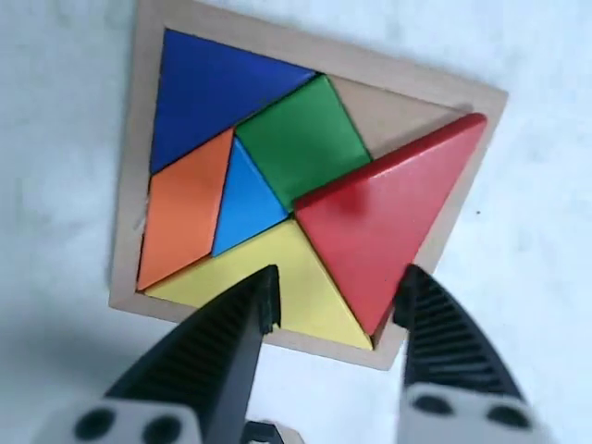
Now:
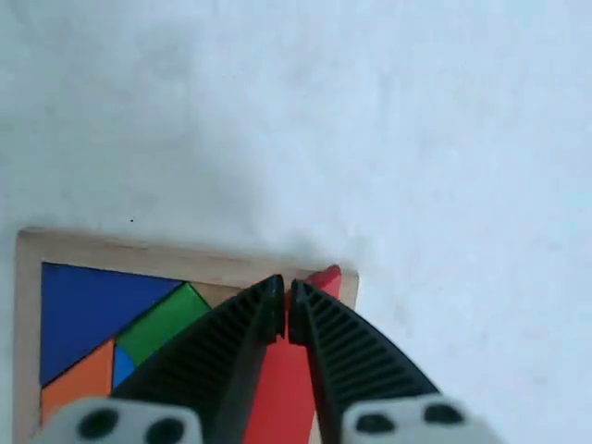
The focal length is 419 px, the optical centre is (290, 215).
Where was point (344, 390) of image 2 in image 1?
on the gripper
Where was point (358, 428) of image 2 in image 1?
on the gripper
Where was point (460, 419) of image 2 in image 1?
on the gripper
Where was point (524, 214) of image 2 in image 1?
out of view
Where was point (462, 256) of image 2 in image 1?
out of view
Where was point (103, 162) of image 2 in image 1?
out of view
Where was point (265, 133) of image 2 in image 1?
out of view
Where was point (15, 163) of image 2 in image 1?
out of view
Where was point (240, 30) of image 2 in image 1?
out of view
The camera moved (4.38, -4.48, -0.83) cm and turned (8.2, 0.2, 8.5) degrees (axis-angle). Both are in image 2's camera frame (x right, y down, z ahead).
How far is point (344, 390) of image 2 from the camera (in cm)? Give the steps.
Match in image 1: it moves with the camera, so can't triangulate
Depth by eye ≈ 8.5 cm
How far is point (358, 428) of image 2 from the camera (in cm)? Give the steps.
Match in image 1: it moves with the camera, so can't triangulate
Depth by eye ≈ 7.3 cm
